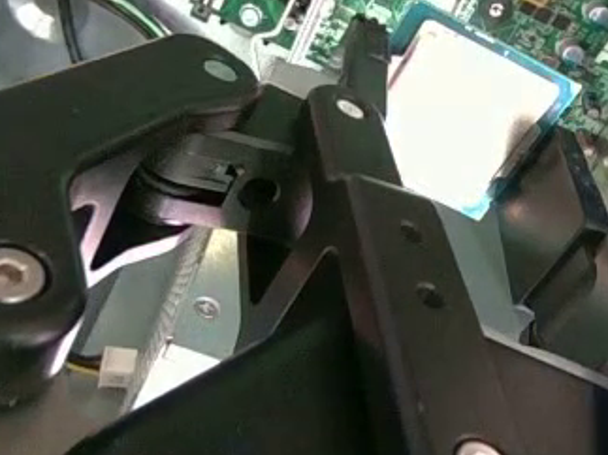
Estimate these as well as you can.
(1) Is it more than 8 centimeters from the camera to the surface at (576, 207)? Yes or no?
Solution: Yes
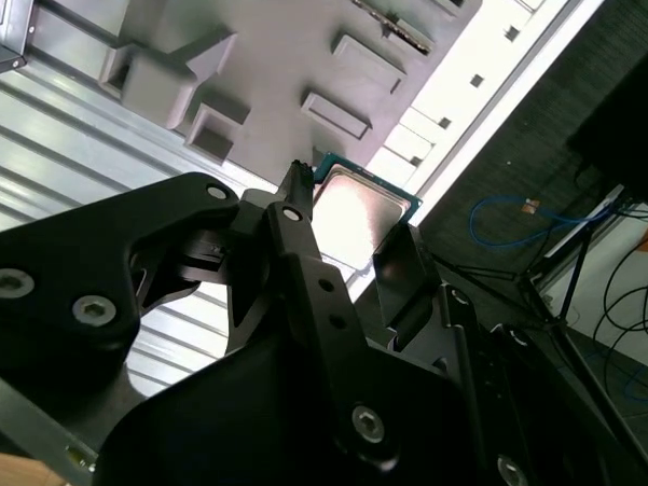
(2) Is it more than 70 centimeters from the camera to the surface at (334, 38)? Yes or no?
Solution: No
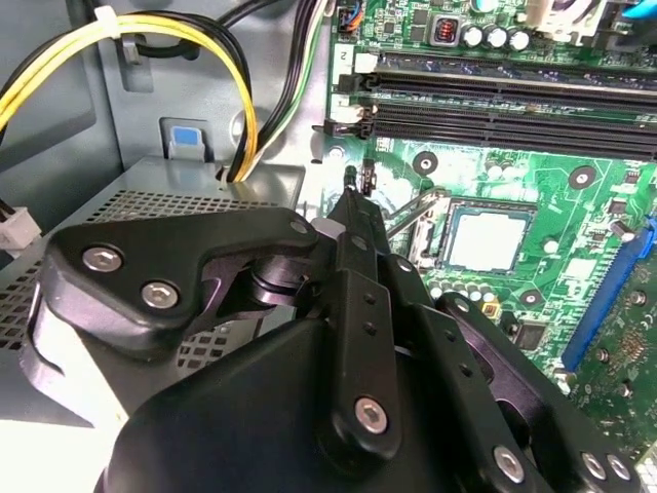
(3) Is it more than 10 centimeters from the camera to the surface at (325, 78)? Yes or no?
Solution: Yes
